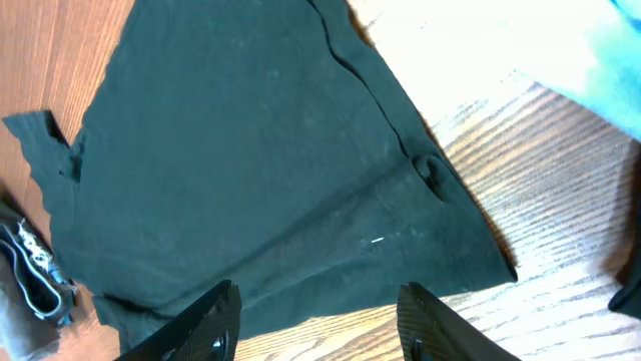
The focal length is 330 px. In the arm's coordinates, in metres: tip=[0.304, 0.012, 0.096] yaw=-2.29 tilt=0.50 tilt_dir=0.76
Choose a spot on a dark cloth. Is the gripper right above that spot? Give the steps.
Dark cloth: pixel (252, 171)
Where the gripper would land: (408, 181)
Error right in the image ≈ -0.114 m
Error up in the image ≈ -0.017 m, after correcting for the viewing angle (in raw pixels, the point is above the landing spot)
Image right, in the arm's axes = (cos(yaw), sin(yaw)) = (cos(-2.29), sin(-2.29)) = (-0.659, -0.752)
Image up, in the arm's axes = (-sin(yaw), cos(yaw)) = (0.752, -0.659)
Move = error right · image right + error up · image up = -0.114 · (-0.659, -0.752) + (-0.017) · (0.752, -0.659) = (0.062, 0.097) m
New position = tip + move = (0.304, 0.012) + (0.062, 0.097) = (0.366, 0.109) m
Length of the move = √(0.062² + 0.097²) = 0.115 m
Lined up (within 0.02 m)? 0.115 ≥ 0.02, so no
